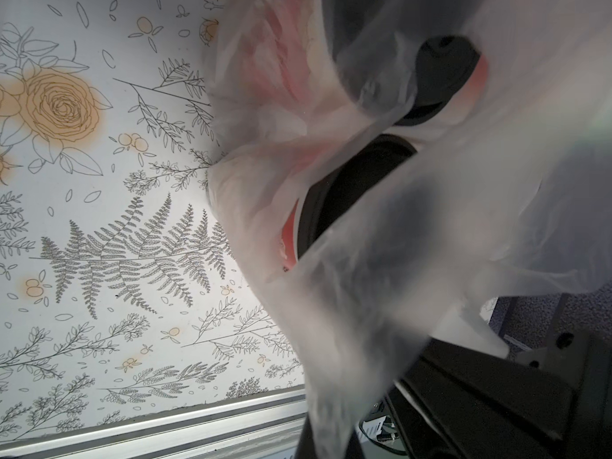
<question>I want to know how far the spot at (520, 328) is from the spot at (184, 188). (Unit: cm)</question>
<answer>75.4cm</answer>
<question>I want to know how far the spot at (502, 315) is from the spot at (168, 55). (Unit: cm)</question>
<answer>79.7cm</answer>
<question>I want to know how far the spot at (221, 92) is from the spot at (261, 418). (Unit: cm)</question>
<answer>35.1cm</answer>
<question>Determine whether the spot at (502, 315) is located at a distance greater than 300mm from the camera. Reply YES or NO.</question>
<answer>YES</answer>
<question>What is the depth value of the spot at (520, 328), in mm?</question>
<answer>653mm</answer>
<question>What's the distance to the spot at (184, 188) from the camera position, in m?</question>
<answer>0.264m</answer>
